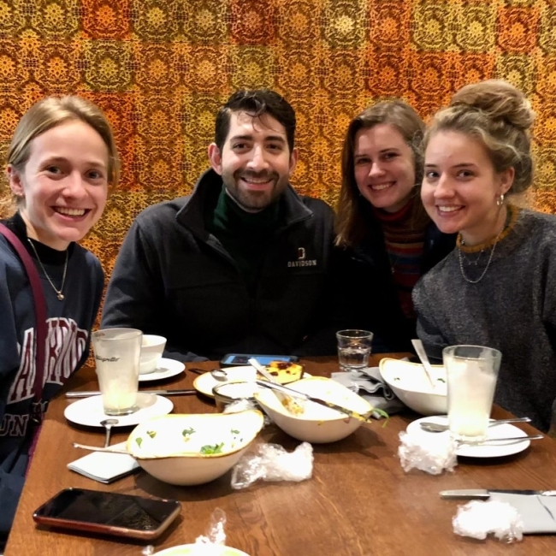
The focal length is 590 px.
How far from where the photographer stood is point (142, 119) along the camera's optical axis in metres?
2.74

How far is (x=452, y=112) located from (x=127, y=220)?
1.68 m

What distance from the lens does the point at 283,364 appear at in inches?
51.3

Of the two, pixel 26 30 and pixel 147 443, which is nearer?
pixel 147 443

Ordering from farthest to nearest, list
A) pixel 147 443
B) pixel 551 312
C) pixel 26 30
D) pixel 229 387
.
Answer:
pixel 26 30
pixel 551 312
pixel 229 387
pixel 147 443

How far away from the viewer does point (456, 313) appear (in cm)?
158

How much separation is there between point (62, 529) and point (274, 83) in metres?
2.42

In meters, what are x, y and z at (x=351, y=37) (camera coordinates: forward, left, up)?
(2.84, -0.35, 1.15)

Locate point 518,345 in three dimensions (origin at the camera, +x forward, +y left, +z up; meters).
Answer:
(1.48, -0.60, -0.17)

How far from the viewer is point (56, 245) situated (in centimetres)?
153

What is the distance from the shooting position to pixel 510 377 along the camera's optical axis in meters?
1.47

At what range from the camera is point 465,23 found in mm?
2926

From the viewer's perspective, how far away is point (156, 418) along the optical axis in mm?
952

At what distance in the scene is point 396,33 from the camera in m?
2.88

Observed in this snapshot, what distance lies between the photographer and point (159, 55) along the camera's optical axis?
2705mm

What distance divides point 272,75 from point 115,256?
3.71 ft

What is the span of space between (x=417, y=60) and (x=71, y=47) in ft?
5.34

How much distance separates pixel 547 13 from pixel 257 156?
1.93 m

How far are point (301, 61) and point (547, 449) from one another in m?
2.28

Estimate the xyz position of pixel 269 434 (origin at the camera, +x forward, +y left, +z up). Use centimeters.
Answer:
(105, 2, -28)

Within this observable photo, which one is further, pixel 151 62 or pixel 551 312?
pixel 151 62

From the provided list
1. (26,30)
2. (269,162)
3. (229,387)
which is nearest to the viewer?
(229,387)

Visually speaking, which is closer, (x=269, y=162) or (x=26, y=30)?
(x=269, y=162)
